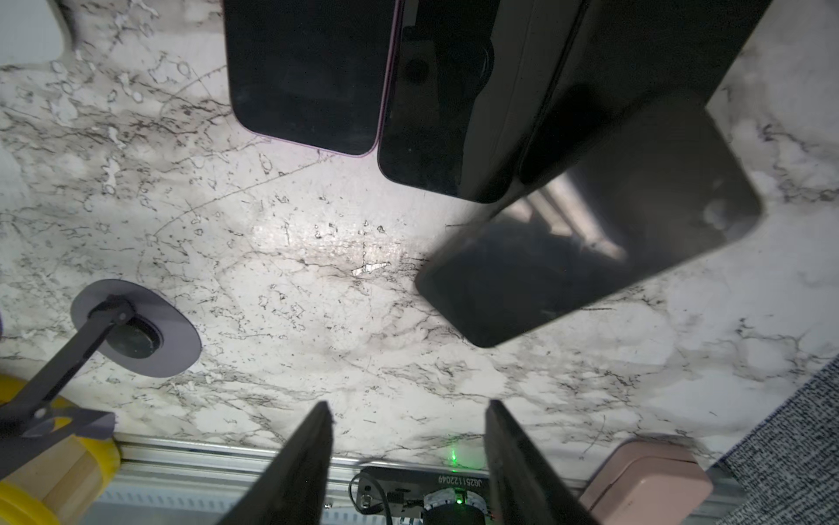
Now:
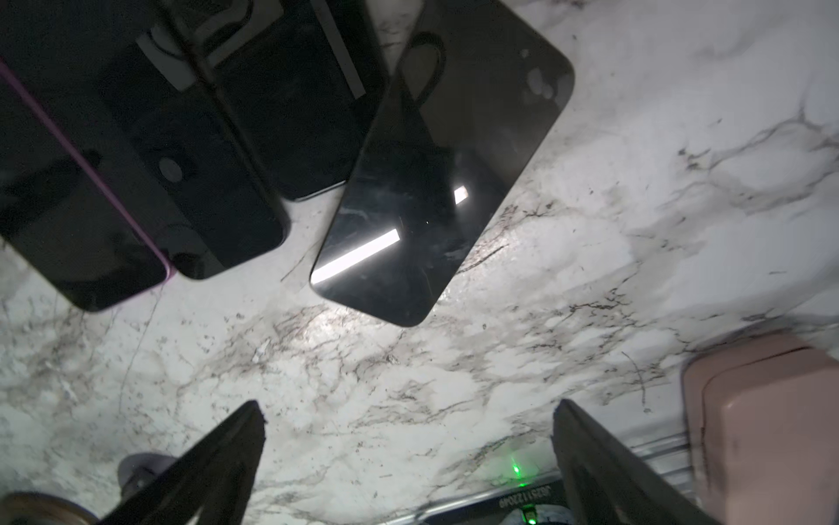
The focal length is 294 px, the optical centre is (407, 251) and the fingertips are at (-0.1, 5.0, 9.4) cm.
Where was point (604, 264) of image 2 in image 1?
[648, 357]
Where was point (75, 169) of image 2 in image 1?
out of view
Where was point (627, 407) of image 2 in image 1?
[573, 450]
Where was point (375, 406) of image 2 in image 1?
[417, 365]
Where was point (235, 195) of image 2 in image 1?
[509, 139]
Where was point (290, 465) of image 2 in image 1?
[294, 374]
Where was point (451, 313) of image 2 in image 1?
[537, 331]
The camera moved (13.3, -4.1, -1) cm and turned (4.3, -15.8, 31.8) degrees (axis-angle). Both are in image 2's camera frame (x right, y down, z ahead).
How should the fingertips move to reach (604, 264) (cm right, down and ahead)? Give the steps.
Same point in image 1: (648, 357)
Lens distortion: small
Without the rotation = (648, 357) rotated by (-4.3, 15.8, -31.8) degrees = (873, 197)
Disparity in x = 873 - 604 = 269 px
Pixels from centre = 873 - 407 = 466 px
Depth = (focal length × move right - pixels from centre × move ahead) / disparity = (294 × 13.3 - 466 × (-1)) / 269 = (3910.2 - (-466)) / 269 = 4376.2 / 269 = 16.3 cm
Right of the camera = (x - centre x) × depth / focal length = (604 - 407) × 16.3 / 294 = 10.9 cm
Down from the camera = (y - centre y) × depth / focal length = (264 - 251) × 16.3 / 294 = 0.7 cm
Offset = (right, down, depth) - fingertips = (10.9, 0.7, 16.3) - (-0.1, 5.0, 9.4) = (11.0, -4.3, 6.9) cm
Would the fingertips close on that exact spot? no
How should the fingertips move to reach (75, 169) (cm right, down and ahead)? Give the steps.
Same point in image 1: out of view, so can't triangulate
Estimated depth ≈ 13.9 cm
Right of the camera ≈ -15.7 cm
Down from the camera ≈ -3.6 cm
Offset = (right, down, depth) - fingertips = (-15.7, -3.6, 13.9) - (-0.1, 5.0, 9.4) = (-15.6, -8.6, 4.5) cm
Would the fingertips close on that exact spot? no
